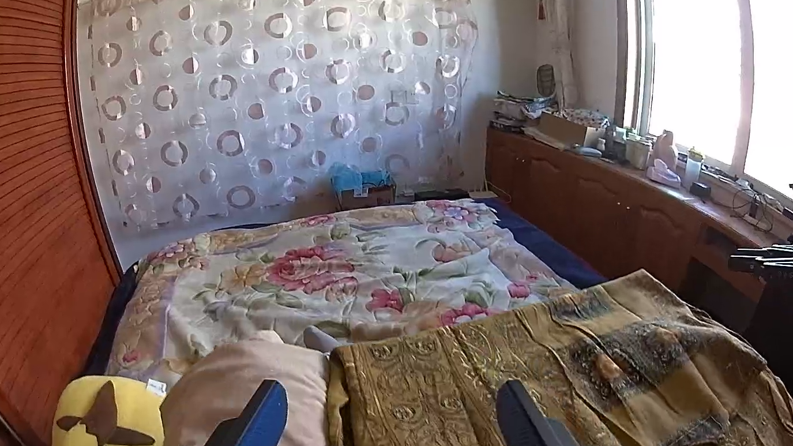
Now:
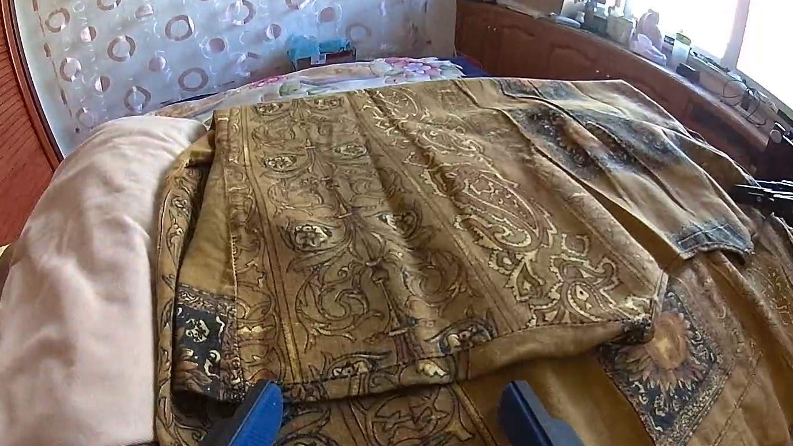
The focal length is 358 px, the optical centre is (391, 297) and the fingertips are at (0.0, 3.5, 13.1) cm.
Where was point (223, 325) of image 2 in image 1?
out of view
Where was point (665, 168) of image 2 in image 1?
[668, 376]
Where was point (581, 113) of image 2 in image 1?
[609, 339]
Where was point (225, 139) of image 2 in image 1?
[358, 390]
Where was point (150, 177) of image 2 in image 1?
[317, 431]
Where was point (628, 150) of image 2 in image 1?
[640, 371]
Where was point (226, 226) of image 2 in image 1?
out of view
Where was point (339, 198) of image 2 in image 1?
out of view
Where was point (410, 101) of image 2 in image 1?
[486, 342]
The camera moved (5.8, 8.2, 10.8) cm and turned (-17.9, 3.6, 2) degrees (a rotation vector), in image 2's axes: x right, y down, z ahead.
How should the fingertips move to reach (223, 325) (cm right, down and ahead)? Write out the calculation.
Same point in image 1: out of view, so can't triangulate
Estimated depth ~ 12.4 cm
Right of the camera ~ -6.3 cm
Down from the camera ~ 1.0 cm
Offset = (right, down, depth) - fingertips = (-6.3, 1.0, 12.4) - (0.0, 3.5, 13.1) = (-6.3, -2.5, -0.7) cm
Between the fingers? no
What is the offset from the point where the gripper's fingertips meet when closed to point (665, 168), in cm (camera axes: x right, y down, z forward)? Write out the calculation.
Same point in image 1: (668, 376)
Lens distortion: too large to triangulate
Estimated depth ~ 20.2 cm
Right of the camera ~ 21.2 cm
Down from the camera ~ -10.0 cm
Offset = (right, down, depth) - fingertips = (21.2, -10.0, 20.2) - (0.0, 3.5, 13.1) = (21.2, -13.5, 7.1) cm
Between the fingers? no
